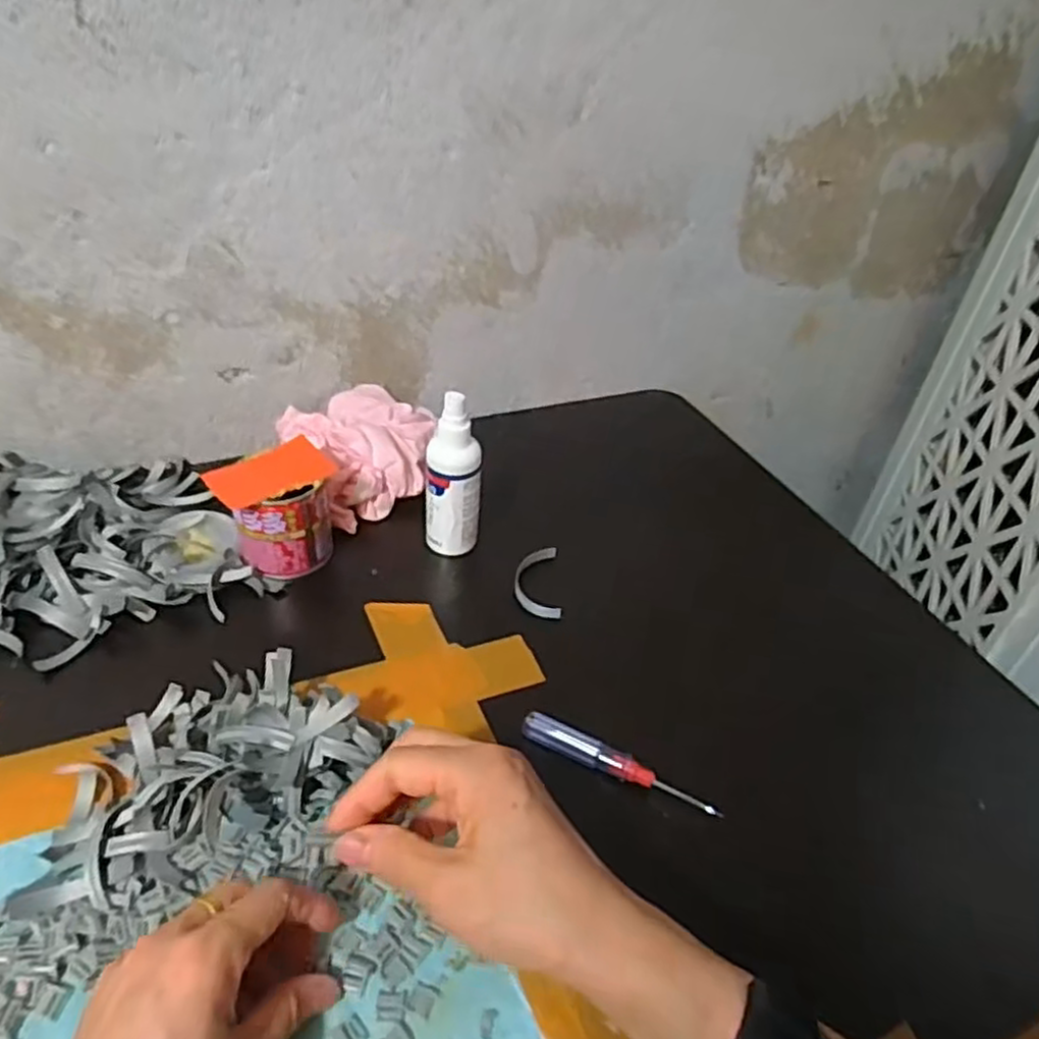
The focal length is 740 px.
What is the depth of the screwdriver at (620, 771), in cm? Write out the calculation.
Opposite edges: (523, 722), (720, 814)
Actual size across the line of sight ≈ 12.7 cm
Size in pixels = √((720 - 523)² + (814 - 722)²) = 217 px
Depth = focal length × actual size / size in pixels = 740 × 12.7 / 217 = 43.3 cm
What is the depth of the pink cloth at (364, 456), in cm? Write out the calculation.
Opposite edges: (291, 406), (365, 521)
Actual size across the line of sight ≈ 11.2 cm
Size in pixels = √((365 - 291)² + (521 - 406)²) = 137 px
Depth = focal length × actual size / size in pixels = 740 × 11.2 / 137 = 60.5 cm
